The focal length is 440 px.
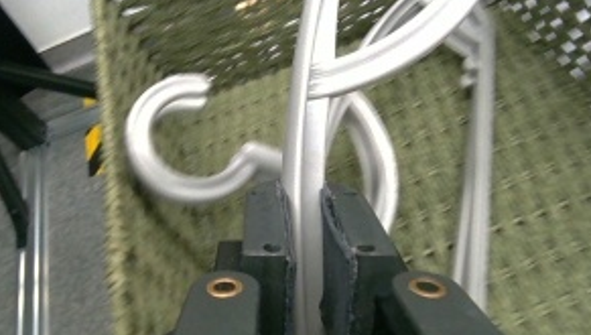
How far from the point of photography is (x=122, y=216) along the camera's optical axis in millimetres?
162

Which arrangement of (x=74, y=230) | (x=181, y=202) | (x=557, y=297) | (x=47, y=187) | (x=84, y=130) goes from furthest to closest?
(x=84, y=130)
(x=47, y=187)
(x=74, y=230)
(x=557, y=297)
(x=181, y=202)

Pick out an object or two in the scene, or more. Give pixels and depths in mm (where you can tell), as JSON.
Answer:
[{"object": "hanger", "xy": [311, 102]}, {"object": "hook", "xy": [143, 141], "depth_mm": 196}]

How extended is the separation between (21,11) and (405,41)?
4.674 feet

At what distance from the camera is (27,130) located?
1.182 metres

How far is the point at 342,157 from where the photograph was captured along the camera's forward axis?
291 mm

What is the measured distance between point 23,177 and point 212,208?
114.8 cm

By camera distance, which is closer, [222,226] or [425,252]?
[425,252]

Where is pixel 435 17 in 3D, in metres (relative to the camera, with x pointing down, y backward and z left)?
(-0.033, -0.103, -0.031)

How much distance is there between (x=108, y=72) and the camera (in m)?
0.208

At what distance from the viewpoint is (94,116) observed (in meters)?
1.273

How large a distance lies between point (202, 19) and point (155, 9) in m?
0.032

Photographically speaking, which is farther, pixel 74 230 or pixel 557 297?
pixel 74 230

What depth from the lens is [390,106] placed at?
1.005 feet

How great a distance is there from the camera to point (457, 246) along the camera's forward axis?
24.5cm

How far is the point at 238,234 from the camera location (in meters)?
0.275

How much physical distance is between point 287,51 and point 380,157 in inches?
5.54

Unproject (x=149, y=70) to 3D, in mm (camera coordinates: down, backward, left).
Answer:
(-66, -297, 100)
